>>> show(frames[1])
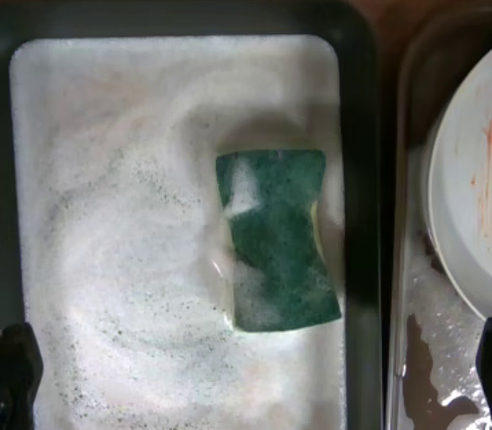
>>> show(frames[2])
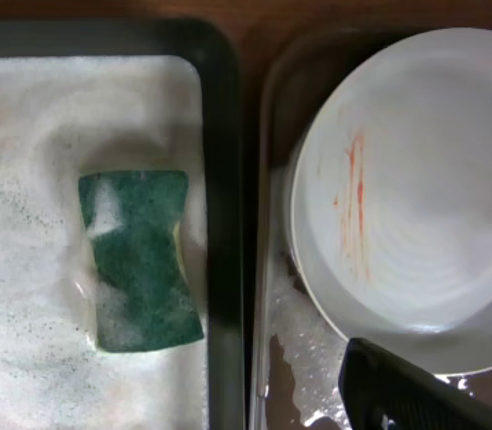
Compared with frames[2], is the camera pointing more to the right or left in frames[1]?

Left

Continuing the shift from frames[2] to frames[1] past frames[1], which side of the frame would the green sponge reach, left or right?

Right

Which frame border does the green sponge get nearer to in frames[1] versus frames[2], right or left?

Right

